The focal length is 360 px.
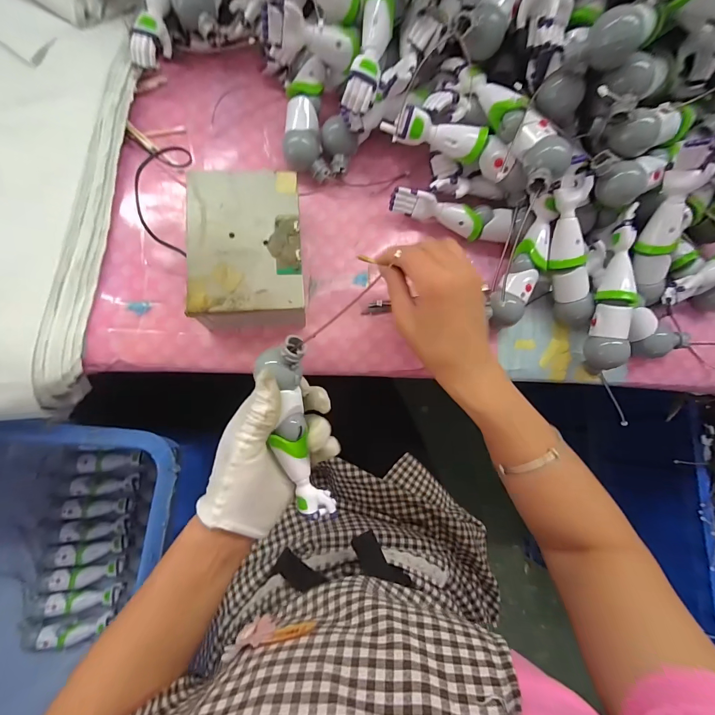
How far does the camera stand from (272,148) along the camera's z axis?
1.218ft

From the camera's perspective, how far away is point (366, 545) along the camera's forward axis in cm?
34.8

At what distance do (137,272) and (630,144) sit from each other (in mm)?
454

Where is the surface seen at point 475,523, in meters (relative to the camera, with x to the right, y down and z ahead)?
(0.160, 0.226, 0.487)

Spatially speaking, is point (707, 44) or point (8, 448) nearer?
point (707, 44)

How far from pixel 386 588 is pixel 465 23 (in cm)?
47.3

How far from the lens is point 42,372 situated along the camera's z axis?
31.1 centimetres

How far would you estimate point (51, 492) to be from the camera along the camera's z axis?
0.633 m

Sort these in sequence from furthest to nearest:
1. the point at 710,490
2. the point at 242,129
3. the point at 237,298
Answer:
the point at 710,490 > the point at 242,129 > the point at 237,298

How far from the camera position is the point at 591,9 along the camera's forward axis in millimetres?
288

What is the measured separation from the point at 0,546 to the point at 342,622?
0.784 meters

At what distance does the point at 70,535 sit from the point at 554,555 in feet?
2.439

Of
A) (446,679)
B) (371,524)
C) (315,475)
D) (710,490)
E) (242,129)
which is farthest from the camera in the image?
(710,490)

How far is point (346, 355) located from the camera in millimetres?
346

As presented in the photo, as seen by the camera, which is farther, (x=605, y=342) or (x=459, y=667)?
(x=605, y=342)

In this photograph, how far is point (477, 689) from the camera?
0.643 ft

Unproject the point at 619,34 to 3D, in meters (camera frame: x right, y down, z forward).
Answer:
(0.194, -0.240, 0.266)

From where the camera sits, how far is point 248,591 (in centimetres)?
38.9

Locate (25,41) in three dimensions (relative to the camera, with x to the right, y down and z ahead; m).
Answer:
(-0.311, -0.296, 0.336)

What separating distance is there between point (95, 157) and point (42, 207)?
0.066 meters

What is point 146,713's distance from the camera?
0.226 m

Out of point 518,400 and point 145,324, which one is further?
point 145,324

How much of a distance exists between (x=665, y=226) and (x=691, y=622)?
1.055 ft
